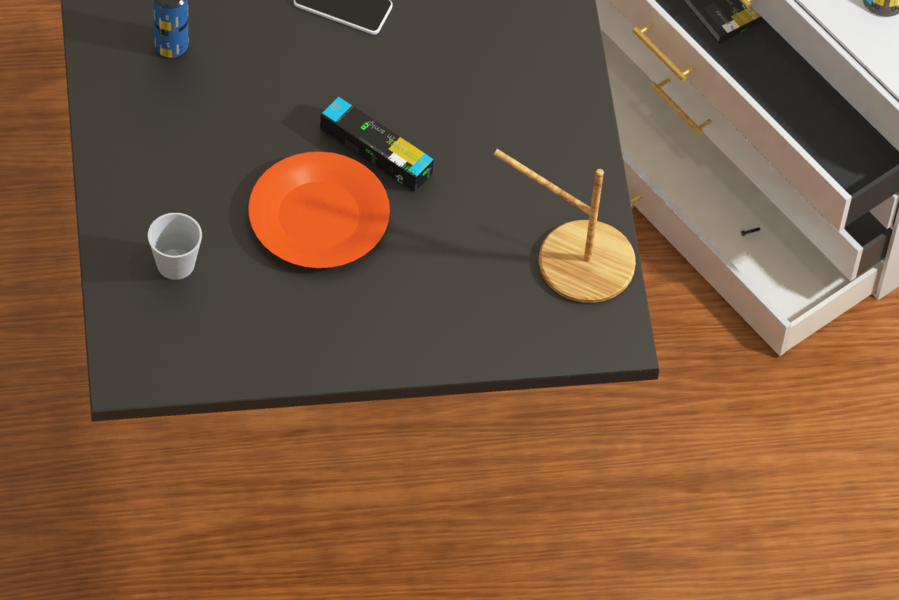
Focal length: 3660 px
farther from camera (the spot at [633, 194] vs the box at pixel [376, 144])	the spot at [633, 194]
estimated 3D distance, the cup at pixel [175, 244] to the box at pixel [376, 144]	0.35 meters
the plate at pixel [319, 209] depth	5.56 meters
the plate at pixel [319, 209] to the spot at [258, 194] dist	0.09 meters
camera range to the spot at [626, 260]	5.52 meters
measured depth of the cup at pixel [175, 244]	5.50 meters
